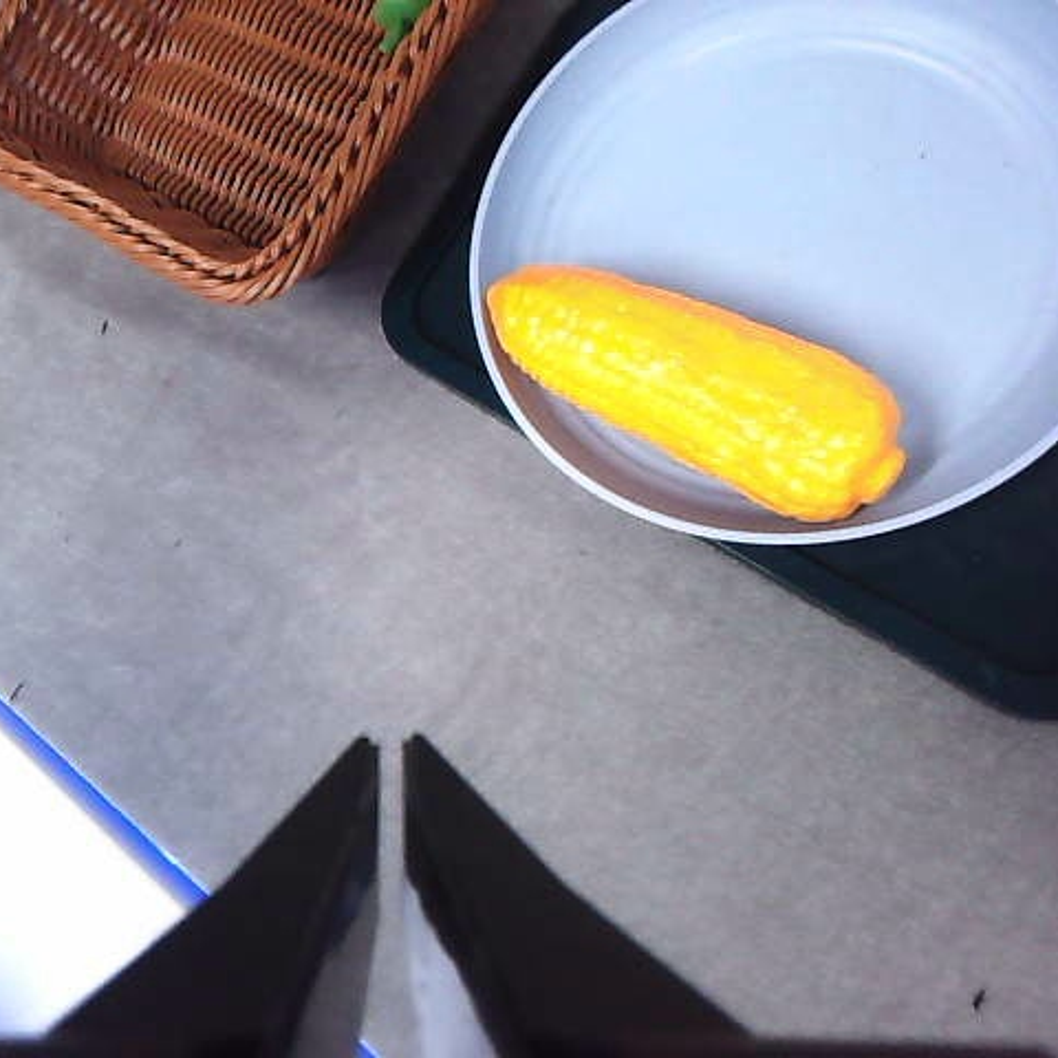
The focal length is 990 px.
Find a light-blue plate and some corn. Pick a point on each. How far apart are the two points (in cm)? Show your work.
Light-blue plate: at (768, 131), depth ≈ 34.1 cm
Corn: at (695, 393), depth ≈ 29.2 cm
Gap in the image plane ≈ 10.4 cm
Depth gap = 34.1 − 29.2 = 4.9 cm
Straight-line distance = √(gap in the image plane² + depth gap²) = √(10.4² + 4.9²) = 11.5 cm
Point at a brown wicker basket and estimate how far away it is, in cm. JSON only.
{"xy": [217, 113], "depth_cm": 42.3}
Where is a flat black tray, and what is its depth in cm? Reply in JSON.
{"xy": [966, 596], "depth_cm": 29.1}
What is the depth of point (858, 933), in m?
0.29
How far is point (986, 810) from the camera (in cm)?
28.1
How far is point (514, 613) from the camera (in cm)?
34.2
